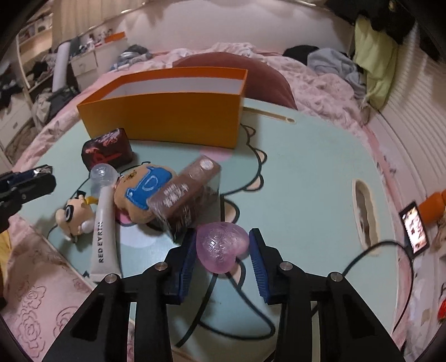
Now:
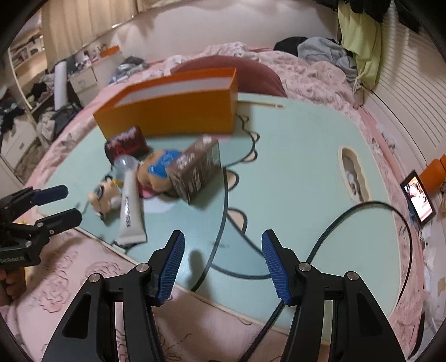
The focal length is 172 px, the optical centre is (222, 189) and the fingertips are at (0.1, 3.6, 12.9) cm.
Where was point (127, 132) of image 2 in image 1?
[109, 134]
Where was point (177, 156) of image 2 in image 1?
[165, 184]
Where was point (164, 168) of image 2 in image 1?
[145, 198]
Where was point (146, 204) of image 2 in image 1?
[123, 233]
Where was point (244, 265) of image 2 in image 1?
[238, 324]
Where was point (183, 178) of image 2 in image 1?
[170, 221]
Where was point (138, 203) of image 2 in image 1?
[113, 232]
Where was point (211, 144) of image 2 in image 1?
[210, 172]
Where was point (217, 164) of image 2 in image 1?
[214, 192]
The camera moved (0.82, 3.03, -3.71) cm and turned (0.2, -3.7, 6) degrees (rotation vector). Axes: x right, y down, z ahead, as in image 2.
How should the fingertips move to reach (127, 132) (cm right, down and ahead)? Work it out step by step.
Match in image 1: (109, 134)
Lens distortion: too large to triangulate
Estimated depth ≈ 19.7 cm
Right of the camera ≈ -12.9 cm
Down from the camera ≈ -7.7 cm
From the fingertips = (right, down, depth) − fingertips = (-12.9, -7.7, 19.7) − (0.1, 3.6, 12.9) = (-13.0, -11.3, 6.8) cm
If I closed now, would that point be between the fingertips? no
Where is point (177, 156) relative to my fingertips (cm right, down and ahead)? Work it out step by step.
Match in image 1: (165, 184)
Lens distortion: small
Without the rotation = (165, 184) rotated by (-0.2, 3.7, -6) degrees = (177, 190)
Shift in y = 190 − 156 = 34 px
Pixels from centre = 190 − 189 = 1 px
Depth = (focal length × move down − pixels from centre × move ahead) ÷ shift = (172 × 3.03 − 1 × (-3.71)) ÷ 34 = (521.16 − (-3.71)) ÷ 34 = 524.87 ÷ 34 = 15.4 cm
Right of the camera ≈ -4.2 cm
Down from the camera ≈ -3.0 cm
From the fingertips = (right, down, depth) − fingertips = (-4.2, -3.0, 15.4) − (0.1, 3.6, 12.9) = (-4.3, -6.6, 2.5) cm
If I closed now, would that point be between the fingertips? no
